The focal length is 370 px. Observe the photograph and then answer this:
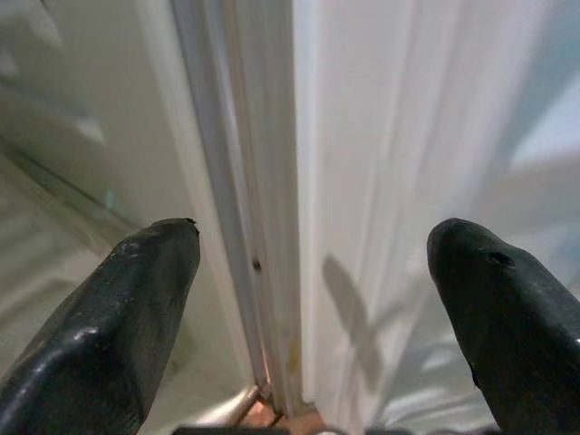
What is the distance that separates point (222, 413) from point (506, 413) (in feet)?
1.337

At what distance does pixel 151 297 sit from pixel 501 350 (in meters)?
0.066

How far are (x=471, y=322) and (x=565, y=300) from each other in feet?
0.066

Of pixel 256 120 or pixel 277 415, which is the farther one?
pixel 277 415

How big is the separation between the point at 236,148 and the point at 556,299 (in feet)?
0.473

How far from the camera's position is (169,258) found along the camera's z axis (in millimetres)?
78

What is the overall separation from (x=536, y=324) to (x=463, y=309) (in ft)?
0.074

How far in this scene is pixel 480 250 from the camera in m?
0.076

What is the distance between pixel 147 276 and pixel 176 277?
14 millimetres

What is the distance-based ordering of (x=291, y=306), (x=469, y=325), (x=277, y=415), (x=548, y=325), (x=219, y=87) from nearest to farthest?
(x=548, y=325) < (x=469, y=325) < (x=219, y=87) < (x=291, y=306) < (x=277, y=415)

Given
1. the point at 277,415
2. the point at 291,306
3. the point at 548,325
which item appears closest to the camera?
the point at 548,325

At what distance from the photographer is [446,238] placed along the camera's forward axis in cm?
9.1

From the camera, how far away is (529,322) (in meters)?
0.061

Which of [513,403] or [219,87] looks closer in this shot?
[513,403]

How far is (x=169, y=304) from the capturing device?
7.7cm

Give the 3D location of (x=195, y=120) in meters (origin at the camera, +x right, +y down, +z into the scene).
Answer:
(-0.046, -0.045, 0.170)

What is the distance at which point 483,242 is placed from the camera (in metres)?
0.079

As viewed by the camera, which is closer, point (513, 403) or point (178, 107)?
point (513, 403)

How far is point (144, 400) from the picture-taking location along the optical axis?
0.069 m

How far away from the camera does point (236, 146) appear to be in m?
0.176

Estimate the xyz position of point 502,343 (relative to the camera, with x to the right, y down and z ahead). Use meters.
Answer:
(0.039, 0.024, 0.067)

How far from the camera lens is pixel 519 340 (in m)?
0.063

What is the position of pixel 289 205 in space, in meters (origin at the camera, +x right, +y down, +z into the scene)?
(-0.002, -0.006, 0.191)
